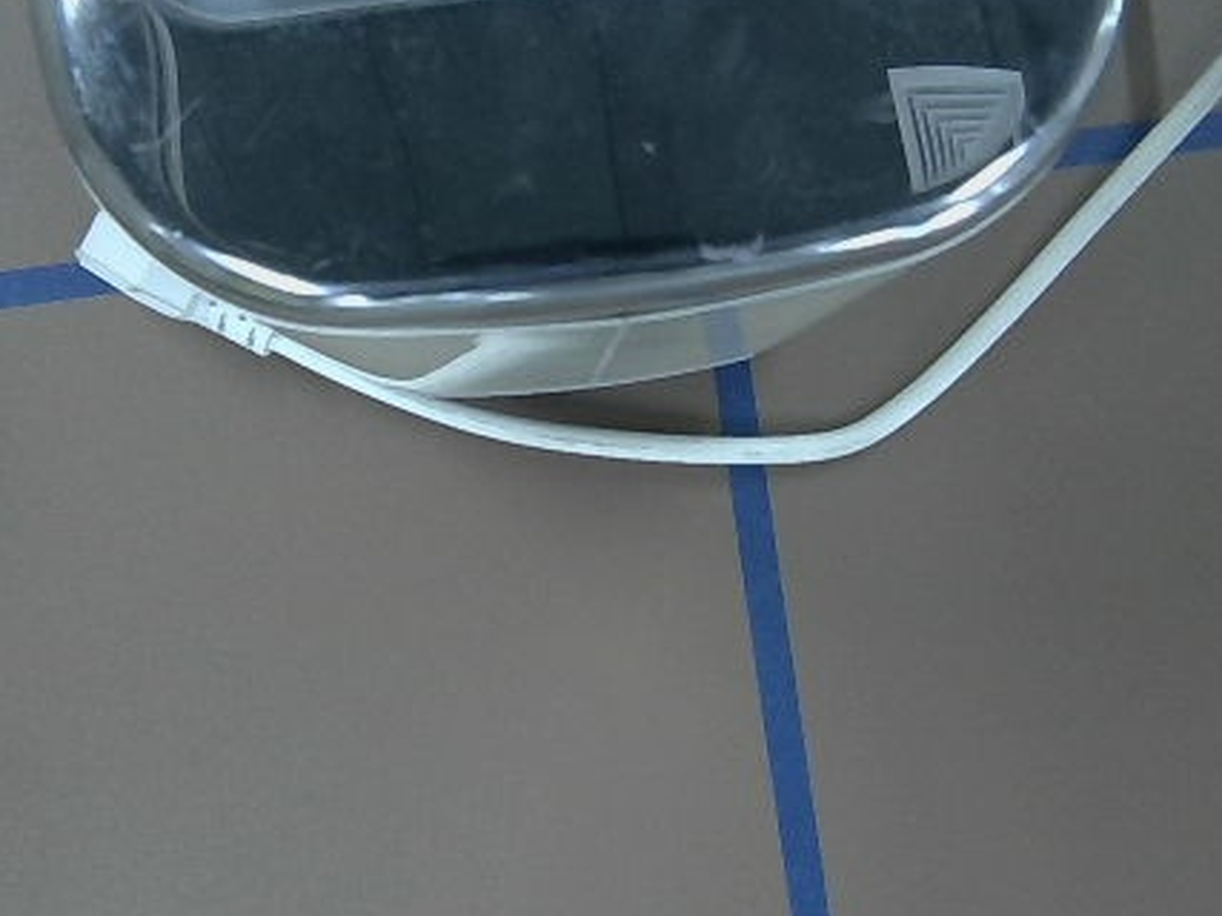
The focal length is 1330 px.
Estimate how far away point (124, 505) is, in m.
0.359
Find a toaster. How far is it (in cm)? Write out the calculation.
Pixel: (502, 50)
Endpoints: (44, 51), (1106, 51)
Size in pixels = 1106 - 44 = 1062 px
Actual size ~ 14.3 cm
Distance = focal length * actual size / size in pixels = 1330 * 14.3 / 1062 = 17.9 cm
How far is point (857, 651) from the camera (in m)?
0.356
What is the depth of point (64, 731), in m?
0.356
